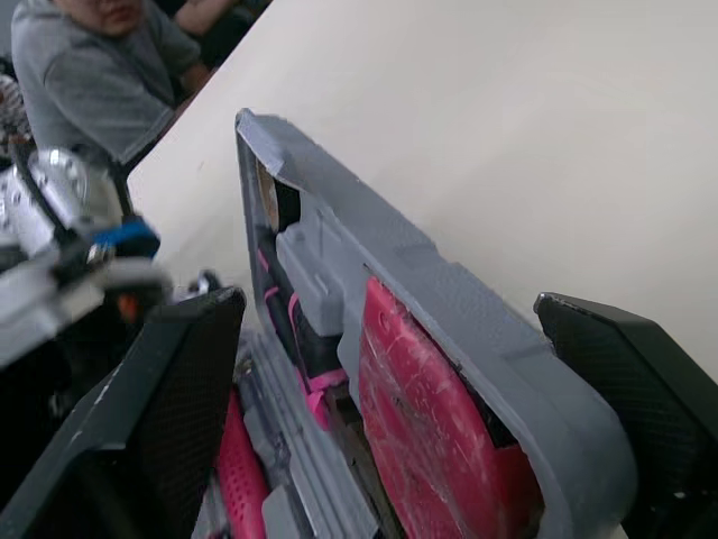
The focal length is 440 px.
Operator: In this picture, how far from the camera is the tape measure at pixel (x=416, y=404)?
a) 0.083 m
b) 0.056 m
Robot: a
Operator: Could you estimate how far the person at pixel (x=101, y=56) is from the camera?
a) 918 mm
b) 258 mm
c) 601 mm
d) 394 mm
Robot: a
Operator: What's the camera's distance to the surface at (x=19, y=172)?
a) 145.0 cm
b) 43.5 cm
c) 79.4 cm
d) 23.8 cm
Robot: d
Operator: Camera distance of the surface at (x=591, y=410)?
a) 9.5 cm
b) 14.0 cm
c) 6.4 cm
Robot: c
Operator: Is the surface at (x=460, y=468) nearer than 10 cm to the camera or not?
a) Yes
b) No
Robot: a
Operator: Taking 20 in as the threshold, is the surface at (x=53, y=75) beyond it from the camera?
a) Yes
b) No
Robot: a
